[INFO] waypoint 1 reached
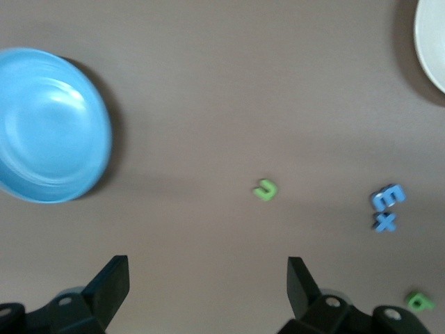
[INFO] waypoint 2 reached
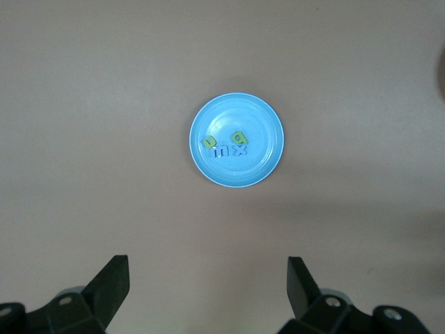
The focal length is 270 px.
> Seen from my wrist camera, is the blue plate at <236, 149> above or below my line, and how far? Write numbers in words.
Seventy millimetres up.
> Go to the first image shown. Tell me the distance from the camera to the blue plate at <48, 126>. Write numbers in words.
Three hundred sixty-two millimetres.
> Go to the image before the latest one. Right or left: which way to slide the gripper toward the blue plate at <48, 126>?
Left.
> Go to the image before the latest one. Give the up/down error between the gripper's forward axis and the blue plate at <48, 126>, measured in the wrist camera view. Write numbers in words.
One hundred four millimetres up.
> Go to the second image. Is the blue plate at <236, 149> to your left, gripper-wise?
No.
